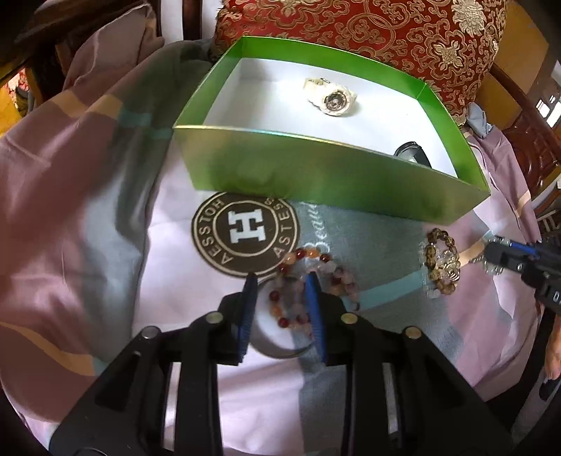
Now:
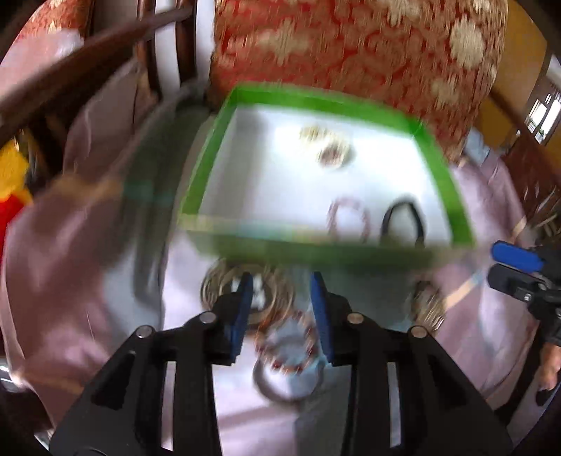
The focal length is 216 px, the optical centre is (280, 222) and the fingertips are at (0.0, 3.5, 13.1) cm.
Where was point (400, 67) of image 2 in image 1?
[404, 25]
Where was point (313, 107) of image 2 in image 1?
[319, 57]
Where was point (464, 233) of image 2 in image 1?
[476, 180]
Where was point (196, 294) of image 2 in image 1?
[186, 228]
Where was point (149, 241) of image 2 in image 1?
[140, 170]
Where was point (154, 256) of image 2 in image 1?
[143, 186]
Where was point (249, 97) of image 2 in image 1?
[256, 45]
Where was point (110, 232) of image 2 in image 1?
[101, 154]
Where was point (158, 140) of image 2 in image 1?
[161, 75]
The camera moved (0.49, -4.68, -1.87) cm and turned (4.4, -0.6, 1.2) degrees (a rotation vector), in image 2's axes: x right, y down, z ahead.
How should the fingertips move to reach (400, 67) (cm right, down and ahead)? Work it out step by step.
In image 1: (404, 25)
Lens distortion: too large to triangulate
Estimated depth ≈ 17.9 cm
Right of the camera ≈ 14.4 cm
Down from the camera ≈ -18.6 cm
Offset = (right, down, depth) − fingertips = (14.4, -18.6, 17.9) − (0.0, 3.5, 13.1) = (14.4, -22.1, 4.8) cm
Would the fingertips close on that exact spot? no
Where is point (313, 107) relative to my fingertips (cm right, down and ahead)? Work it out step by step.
In image 1: (319, 57)
Lens distortion: too large to triangulate
Estimated depth ≈ 25.4 cm
Right of the camera ≈ 4.4 cm
Down from the camera ≈ -15.2 cm
Offset = (right, down, depth) − fingertips = (4.4, -15.2, 25.4) − (0.0, 3.5, 13.1) = (4.4, -18.7, 12.3) cm
Would the fingertips close on that exact spot? no
